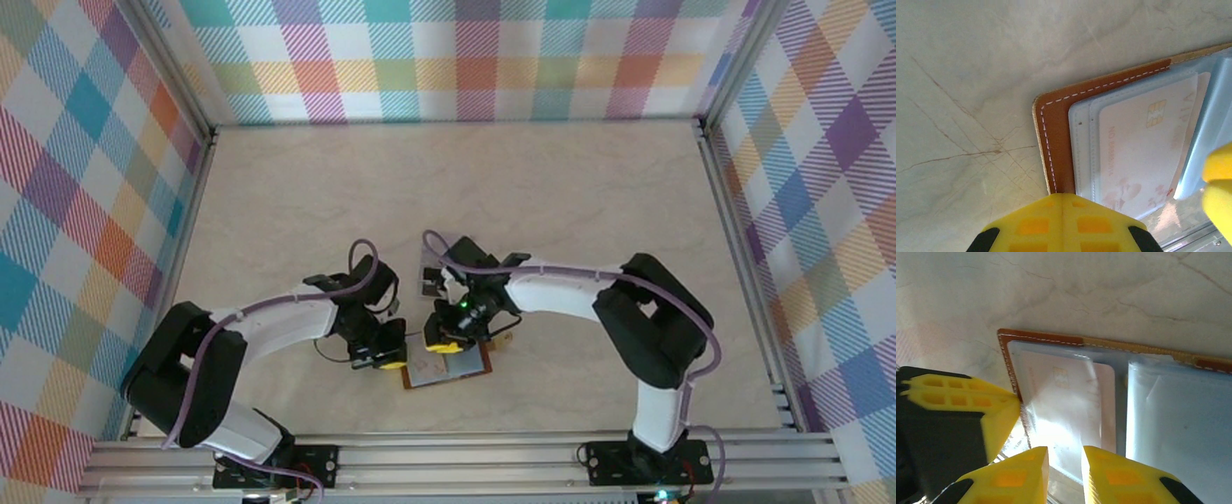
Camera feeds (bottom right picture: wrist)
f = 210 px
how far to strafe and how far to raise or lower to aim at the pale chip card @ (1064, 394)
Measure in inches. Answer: 0.0 inches left, 0.6 inches up
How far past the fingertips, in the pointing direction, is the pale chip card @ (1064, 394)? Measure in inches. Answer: 1.1 inches
